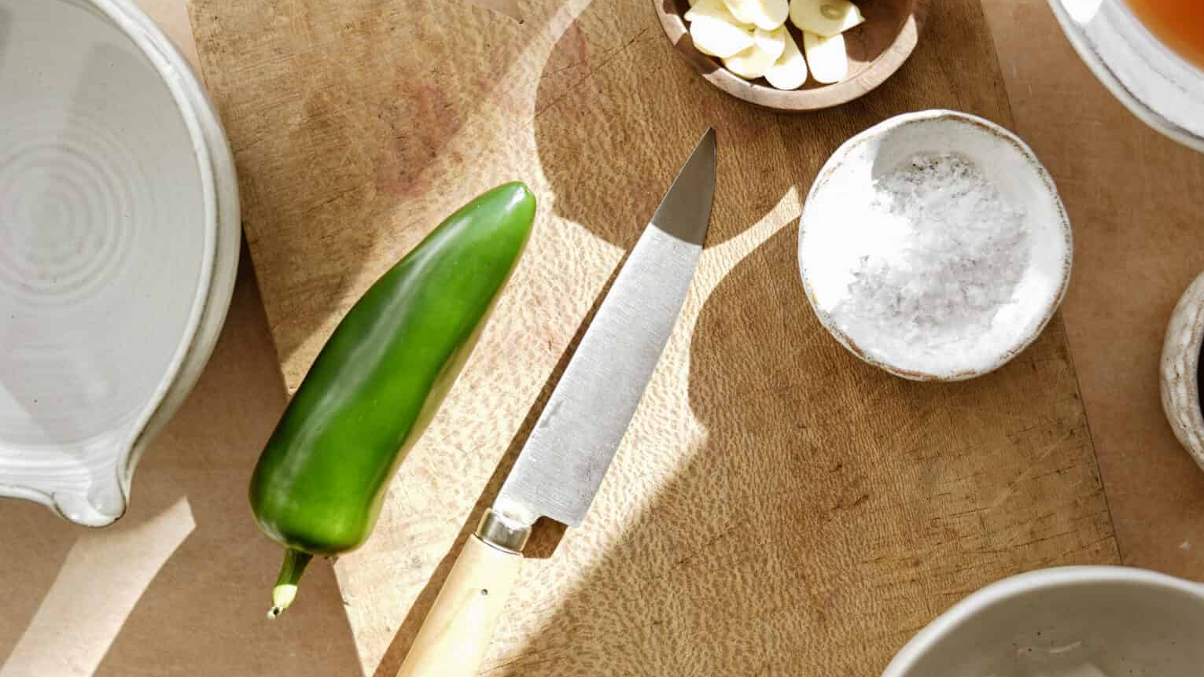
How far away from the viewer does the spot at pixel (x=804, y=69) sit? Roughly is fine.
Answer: The spot at pixel (x=804, y=69) appears at a camera distance of 48 cm.
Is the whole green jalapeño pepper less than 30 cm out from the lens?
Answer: no
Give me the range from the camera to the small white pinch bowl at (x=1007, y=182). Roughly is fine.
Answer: The camera sees the small white pinch bowl at (x=1007, y=182) at a depth of 49 cm.
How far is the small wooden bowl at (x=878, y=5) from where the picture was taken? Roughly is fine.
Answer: Measured from the camera, the small wooden bowl at (x=878, y=5) is 49 cm away.
